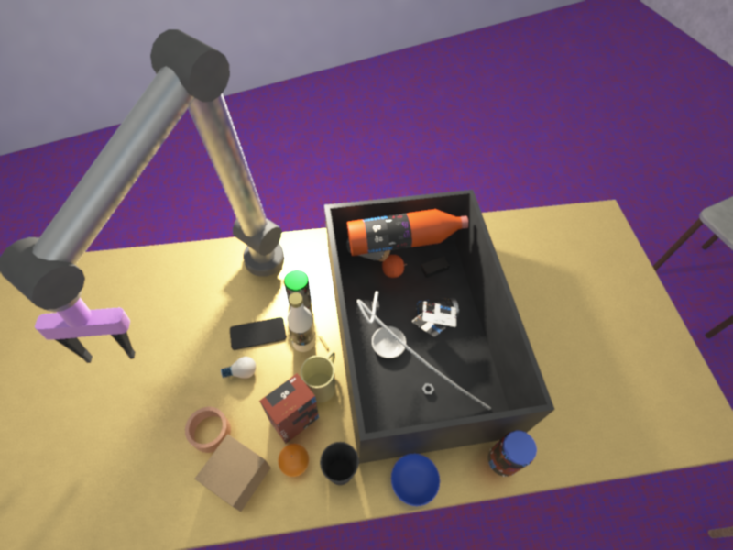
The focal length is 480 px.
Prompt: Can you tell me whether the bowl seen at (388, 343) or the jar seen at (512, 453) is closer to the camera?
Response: The jar

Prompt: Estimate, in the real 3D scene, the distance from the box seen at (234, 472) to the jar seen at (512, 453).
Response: Approximately 2 feet

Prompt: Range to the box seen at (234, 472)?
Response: Approximately 3 feet

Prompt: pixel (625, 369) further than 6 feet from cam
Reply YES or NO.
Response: NO

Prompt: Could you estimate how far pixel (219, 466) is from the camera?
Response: Approximately 3 feet

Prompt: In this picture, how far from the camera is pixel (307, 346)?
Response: Approximately 4 feet

